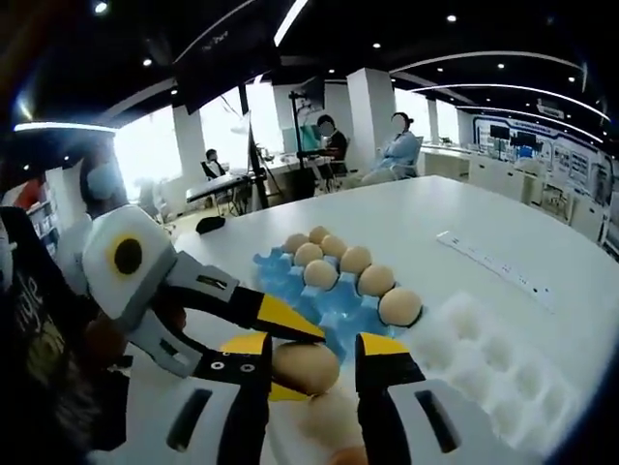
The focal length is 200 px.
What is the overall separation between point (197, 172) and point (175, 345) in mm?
4670

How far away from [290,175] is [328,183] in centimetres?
47.7

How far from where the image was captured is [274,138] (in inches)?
158.80

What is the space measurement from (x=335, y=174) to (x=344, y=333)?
2504 mm

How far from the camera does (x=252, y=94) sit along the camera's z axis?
3483 mm

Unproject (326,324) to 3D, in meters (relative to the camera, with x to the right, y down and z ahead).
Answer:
(0.013, 0.080, 0.182)

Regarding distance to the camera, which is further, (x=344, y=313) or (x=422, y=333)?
(x=344, y=313)

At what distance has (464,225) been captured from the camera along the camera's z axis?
1.284 ft

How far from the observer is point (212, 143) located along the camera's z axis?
369.6cm

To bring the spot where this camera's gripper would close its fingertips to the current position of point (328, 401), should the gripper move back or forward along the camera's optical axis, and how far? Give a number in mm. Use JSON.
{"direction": "back", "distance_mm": 18}

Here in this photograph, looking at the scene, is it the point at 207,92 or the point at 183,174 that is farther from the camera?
the point at 183,174

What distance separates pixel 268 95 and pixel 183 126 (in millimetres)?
2017

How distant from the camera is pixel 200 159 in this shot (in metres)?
3.71

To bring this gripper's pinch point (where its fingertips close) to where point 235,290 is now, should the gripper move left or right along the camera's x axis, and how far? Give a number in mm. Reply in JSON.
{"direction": "left", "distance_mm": 66}

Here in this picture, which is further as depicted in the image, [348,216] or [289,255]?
[348,216]

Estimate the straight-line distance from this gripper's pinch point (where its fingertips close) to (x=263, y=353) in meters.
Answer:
0.06

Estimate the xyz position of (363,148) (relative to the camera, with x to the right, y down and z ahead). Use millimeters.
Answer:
(1106, -2006, 4077)

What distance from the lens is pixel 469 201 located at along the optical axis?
20.89 inches

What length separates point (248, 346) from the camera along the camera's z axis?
8.1 cm

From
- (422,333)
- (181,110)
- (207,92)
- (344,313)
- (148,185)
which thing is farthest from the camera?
(181,110)

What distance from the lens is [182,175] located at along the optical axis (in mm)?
3649

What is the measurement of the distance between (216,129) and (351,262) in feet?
15.37

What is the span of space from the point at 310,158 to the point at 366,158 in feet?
8.27

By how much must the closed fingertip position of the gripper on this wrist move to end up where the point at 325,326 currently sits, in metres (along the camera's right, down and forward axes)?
(0.001, 0.027, 0.053)

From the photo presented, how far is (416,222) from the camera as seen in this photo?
17.24 inches

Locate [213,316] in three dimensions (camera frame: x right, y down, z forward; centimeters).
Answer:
(-14.3, 11.0, 25.3)

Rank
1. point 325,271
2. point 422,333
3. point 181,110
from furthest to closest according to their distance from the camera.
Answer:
point 181,110 → point 325,271 → point 422,333
